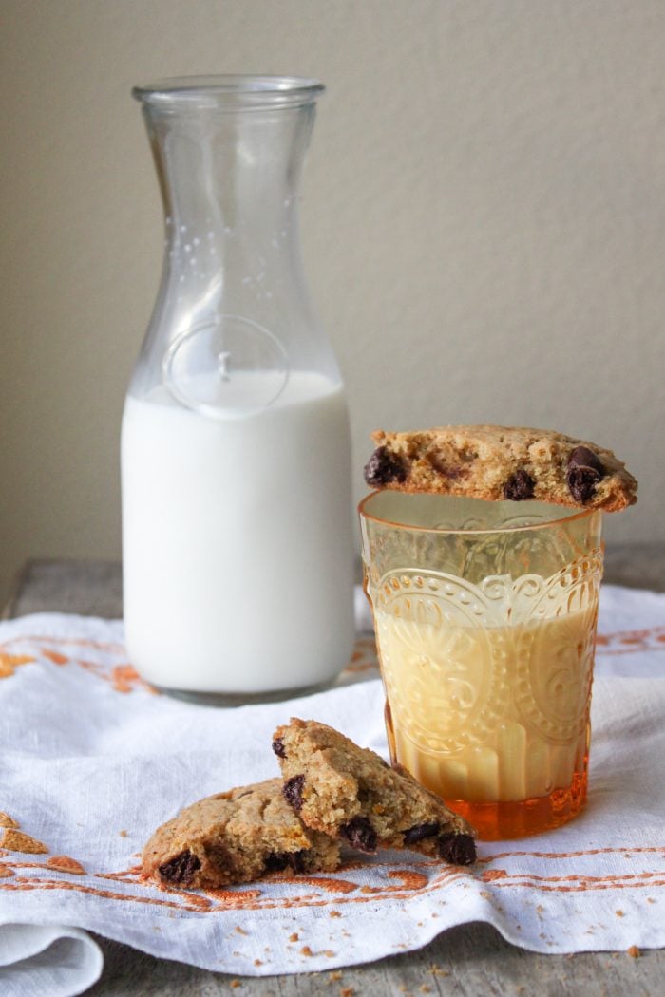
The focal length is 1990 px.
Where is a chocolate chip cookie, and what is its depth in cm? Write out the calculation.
Location: (501, 465)
Opposite edges: (370, 456), (636, 481)
Size in the image = √((636 - 370)² + (481 - 456)²) = 267 px
Actual size ≈ 8.4 cm
Distance from the camera = focal length · actual size / size in the image = 1990 · 8.4 / 267 = 62.6 cm
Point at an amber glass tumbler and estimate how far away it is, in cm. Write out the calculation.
Location: (487, 650)
Opposite edges: (458, 498), (521, 836)
Size in the image = √((521 - 458)² + (836 - 498)²) = 344 px
Actual size ≈ 11.2 cm
Distance from the camera = focal length · actual size / size in the image = 1990 · 11.2 / 344 = 64.8 cm
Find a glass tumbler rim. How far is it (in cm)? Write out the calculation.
Location: (471, 531)
Opposite edges: (358, 513), (598, 513)
Size in the image = 598 - 358 = 240 px
Actual size ≈ 7.6 cm
Distance from the camera = focal length · actual size / size in the image = 1990 · 7.6 / 240 = 63.0 cm
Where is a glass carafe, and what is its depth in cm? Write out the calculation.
Location: (237, 415)
Opposite edges: (226, 81), (241, 699)
Size in the image = √((241 - 226)² + (699 - 81)²) = 618 px
Actual size ≈ 24.7 cm
Distance from the camera = focal length · actual size / size in the image = 1990 · 24.7 / 618 = 79.5 cm
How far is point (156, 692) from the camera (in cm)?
82.8
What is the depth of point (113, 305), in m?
1.069
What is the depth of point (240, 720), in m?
0.748
